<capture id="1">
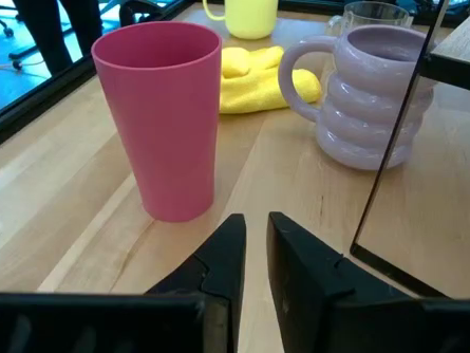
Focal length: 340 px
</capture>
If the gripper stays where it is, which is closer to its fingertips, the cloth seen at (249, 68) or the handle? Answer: the handle
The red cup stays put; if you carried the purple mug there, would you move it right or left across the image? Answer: left
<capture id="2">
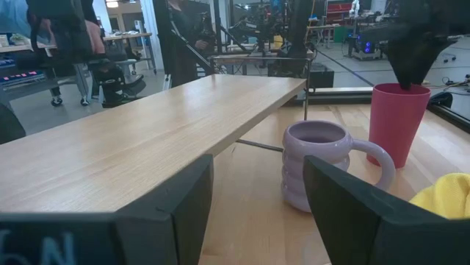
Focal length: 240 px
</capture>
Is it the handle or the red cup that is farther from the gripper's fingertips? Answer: the red cup
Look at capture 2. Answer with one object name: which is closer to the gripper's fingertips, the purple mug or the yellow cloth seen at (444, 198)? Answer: the purple mug
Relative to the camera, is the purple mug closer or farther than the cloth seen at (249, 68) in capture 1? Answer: closer
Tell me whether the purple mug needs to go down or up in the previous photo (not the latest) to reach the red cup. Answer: up
